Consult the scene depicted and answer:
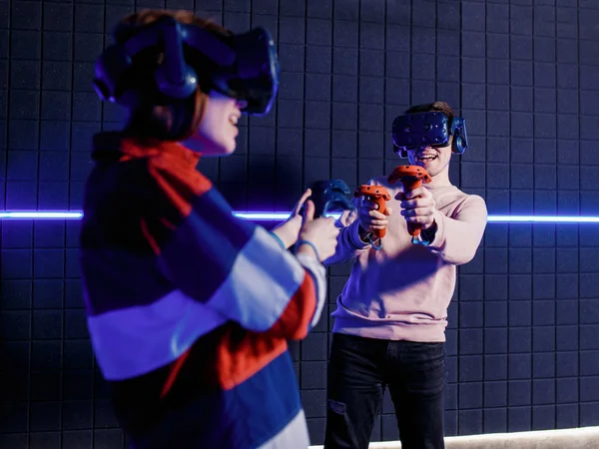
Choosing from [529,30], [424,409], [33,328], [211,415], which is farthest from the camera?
[529,30]

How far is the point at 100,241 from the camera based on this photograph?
0.88 meters

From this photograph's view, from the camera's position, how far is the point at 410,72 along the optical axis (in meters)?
2.98

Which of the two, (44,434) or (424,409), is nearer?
(424,409)

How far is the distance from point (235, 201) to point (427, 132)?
118 cm

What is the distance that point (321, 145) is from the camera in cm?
289

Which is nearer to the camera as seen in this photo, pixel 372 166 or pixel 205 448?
pixel 205 448

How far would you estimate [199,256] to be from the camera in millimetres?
825

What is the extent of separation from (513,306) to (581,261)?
0.50m

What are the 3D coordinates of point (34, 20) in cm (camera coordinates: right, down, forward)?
(-126, -97, 267)

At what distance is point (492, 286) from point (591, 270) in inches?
24.9

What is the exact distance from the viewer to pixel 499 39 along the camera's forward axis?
310cm

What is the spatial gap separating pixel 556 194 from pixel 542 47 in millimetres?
824

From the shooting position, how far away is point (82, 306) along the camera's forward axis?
2.68 m

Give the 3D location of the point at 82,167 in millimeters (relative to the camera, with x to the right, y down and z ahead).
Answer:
(-1040, -275, 2695)

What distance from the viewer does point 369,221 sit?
1700 millimetres

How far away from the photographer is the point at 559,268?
314 cm

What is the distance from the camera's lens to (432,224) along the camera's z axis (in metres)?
1.68

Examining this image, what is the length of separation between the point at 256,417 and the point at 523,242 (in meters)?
2.56

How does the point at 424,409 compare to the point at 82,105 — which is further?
the point at 82,105

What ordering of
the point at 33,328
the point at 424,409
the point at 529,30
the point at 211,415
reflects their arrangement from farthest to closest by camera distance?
the point at 529,30 → the point at 33,328 → the point at 424,409 → the point at 211,415

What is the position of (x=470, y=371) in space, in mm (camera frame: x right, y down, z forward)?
(914, 786, 3006)

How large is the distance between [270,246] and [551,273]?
269 centimetres
